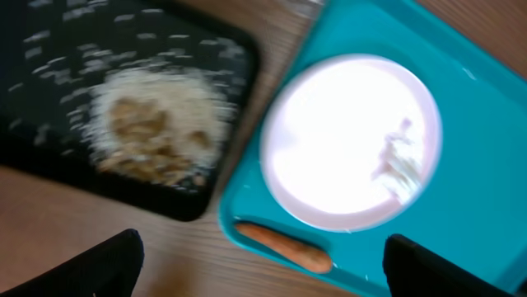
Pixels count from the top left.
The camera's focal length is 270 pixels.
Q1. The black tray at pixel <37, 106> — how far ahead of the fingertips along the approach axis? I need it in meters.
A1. 0.177 meters

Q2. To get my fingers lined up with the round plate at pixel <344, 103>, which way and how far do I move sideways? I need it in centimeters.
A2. Right by 8.3 centimeters

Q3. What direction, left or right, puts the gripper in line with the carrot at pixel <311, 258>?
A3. Right

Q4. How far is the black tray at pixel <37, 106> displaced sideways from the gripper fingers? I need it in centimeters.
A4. Left by 22.0 centimeters

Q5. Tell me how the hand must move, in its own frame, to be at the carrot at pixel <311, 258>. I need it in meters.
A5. Right by 0.055 meters, down by 0.176 meters, forward by 0.150 meters

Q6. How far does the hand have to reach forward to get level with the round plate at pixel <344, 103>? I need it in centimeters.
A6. 19.6 centimeters

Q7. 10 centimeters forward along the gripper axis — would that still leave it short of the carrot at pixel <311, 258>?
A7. Yes

